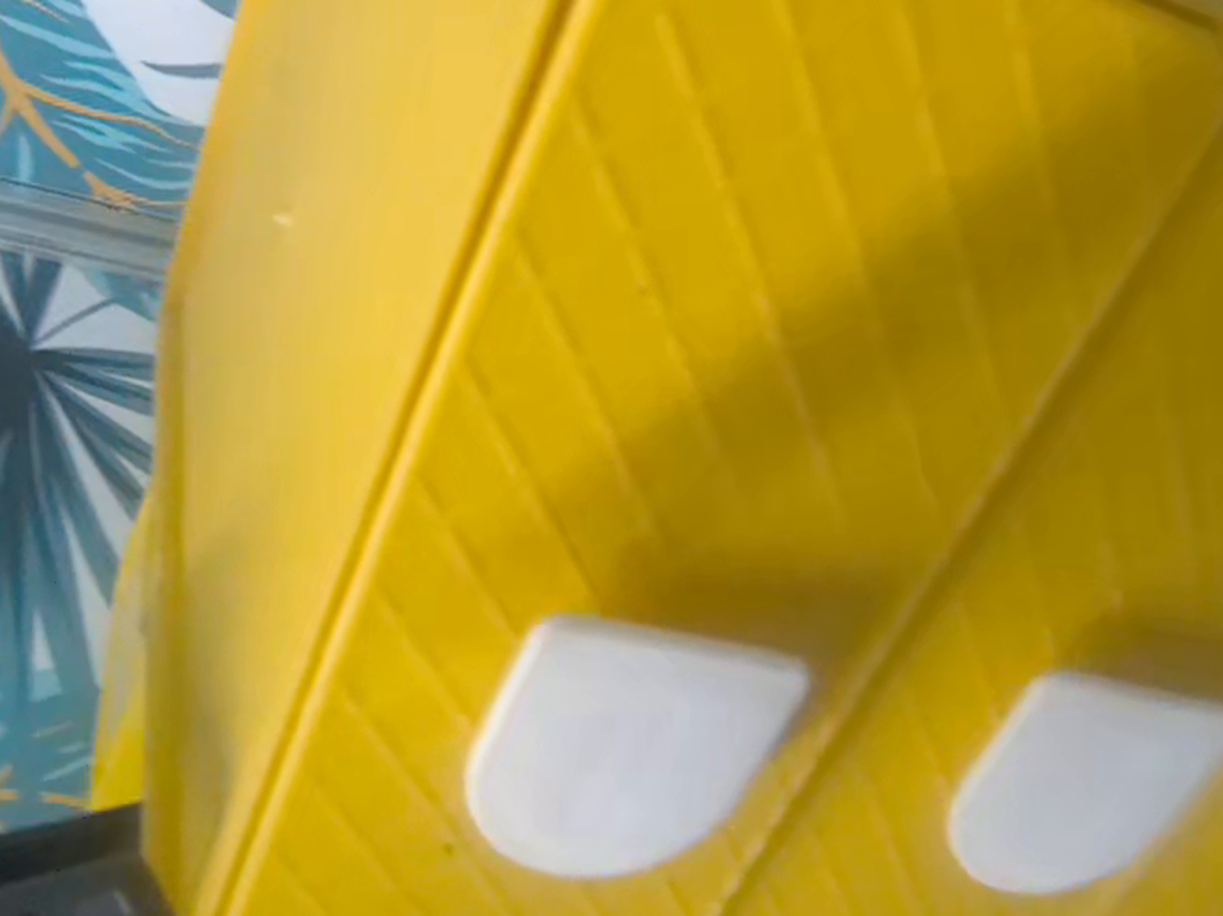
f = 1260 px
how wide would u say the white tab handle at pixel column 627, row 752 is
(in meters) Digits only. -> 0.034
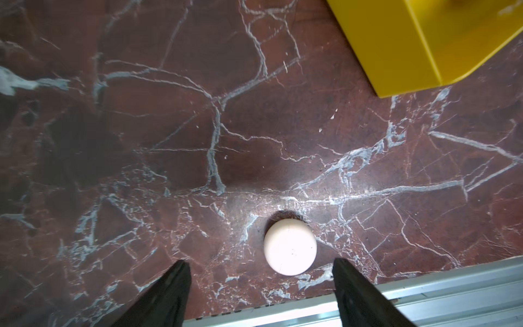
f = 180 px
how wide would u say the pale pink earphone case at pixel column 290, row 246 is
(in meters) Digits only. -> 0.048
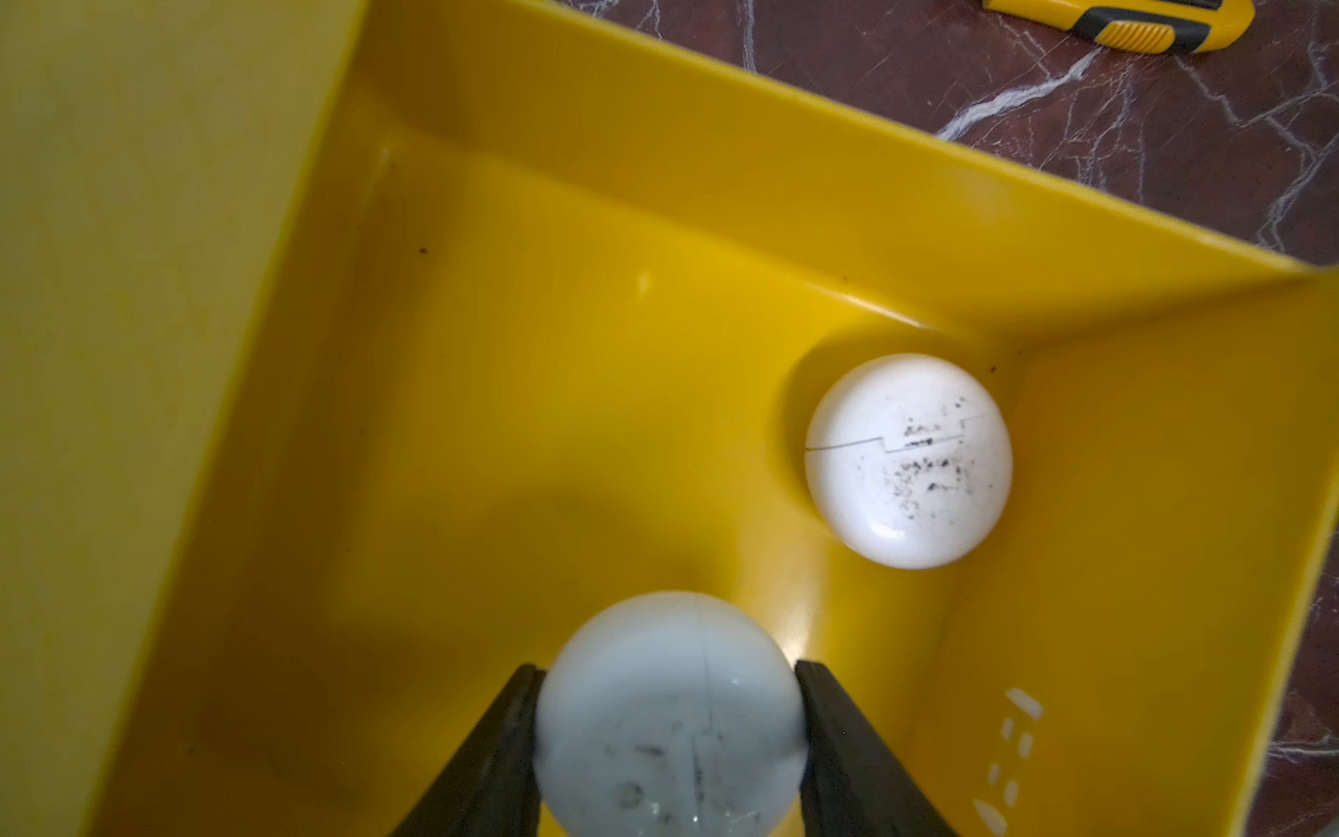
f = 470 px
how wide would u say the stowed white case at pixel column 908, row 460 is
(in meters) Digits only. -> 0.047
